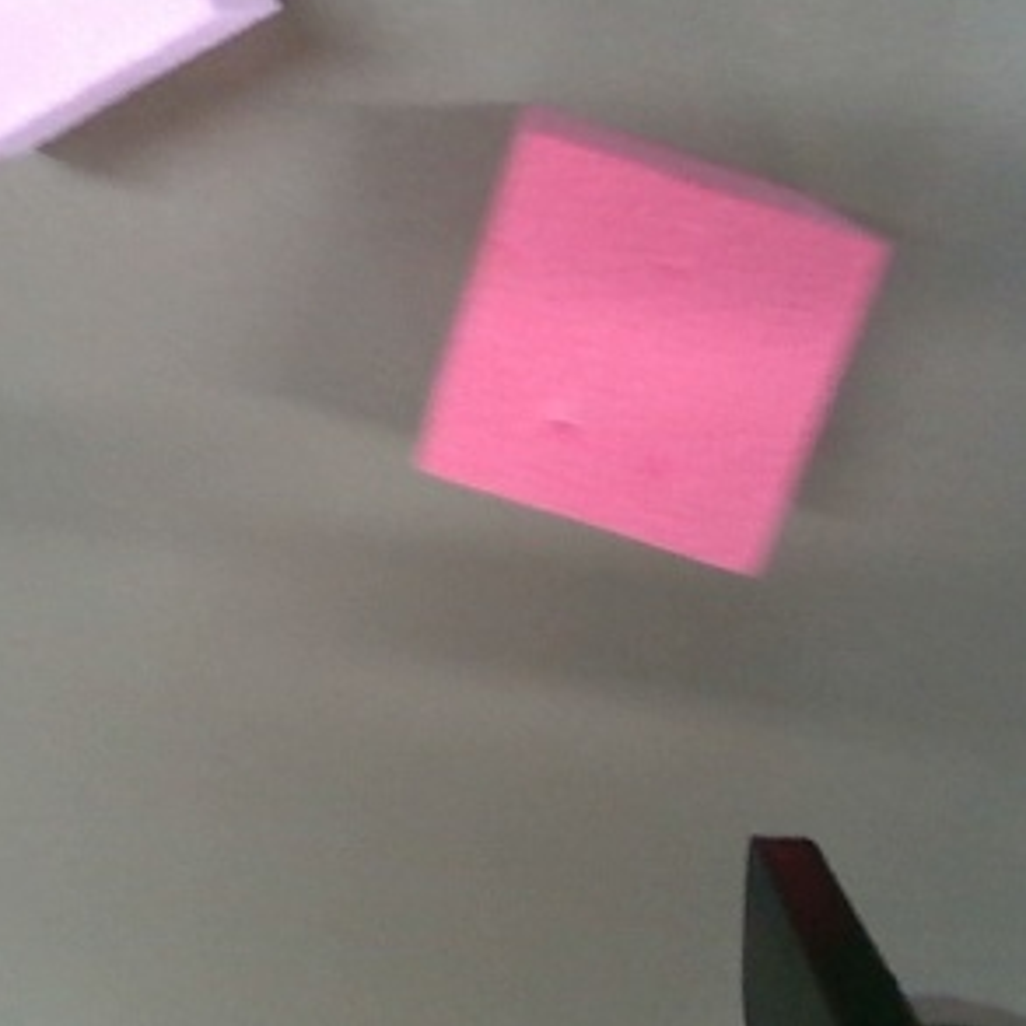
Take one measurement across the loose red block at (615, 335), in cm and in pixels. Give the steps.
Real size ≈ 6.2 cm
Edges: (467, 287), (830, 404)
Size in the image = √((830 − 467)² + (404 − 287)²) = 381 px
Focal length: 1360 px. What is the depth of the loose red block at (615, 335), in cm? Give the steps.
Depth = focal length × real size / size in the image = 1360 × 6.2 / 381 = 22.1 cm
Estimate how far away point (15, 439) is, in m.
0.30
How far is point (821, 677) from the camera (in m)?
0.30
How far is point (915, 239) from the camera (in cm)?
27.1
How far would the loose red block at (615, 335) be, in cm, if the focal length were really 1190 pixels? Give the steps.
Depth = focal length × real size / size in the image = 1190 × 6.2 / 381 = 19.4 cm
